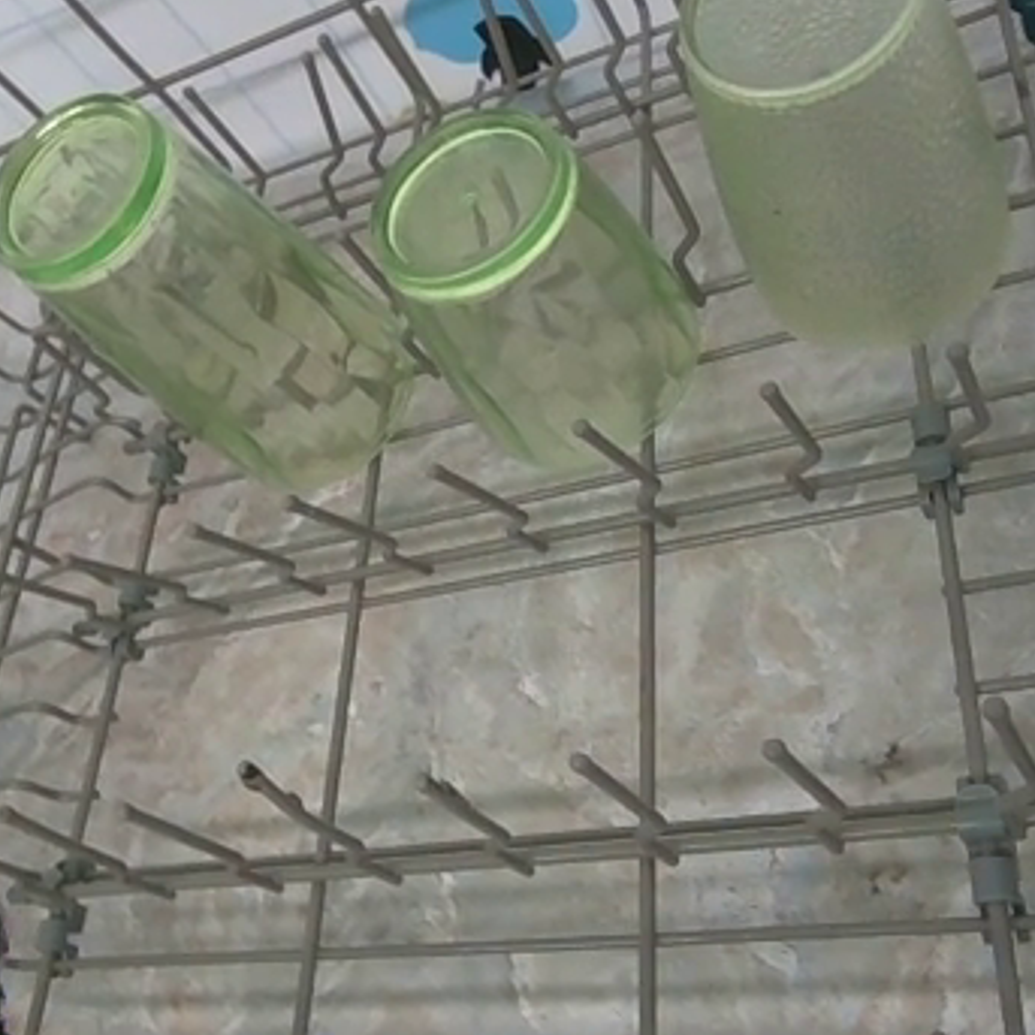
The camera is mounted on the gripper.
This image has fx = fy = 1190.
1. open gripper how much for the green tumbler at (197, 291)? Give it in mm. Answer in JSON.
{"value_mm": 69}
2. What is the longest measurement of the green tumbler at (197, 291)? Give it in mm. Answer in JSON.
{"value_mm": 152}
3. Which sits in front relative to the camera, the dish rack at (429, 740) or the green tumbler at (197, 291)? Answer in JSON.
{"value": "green tumbler"}
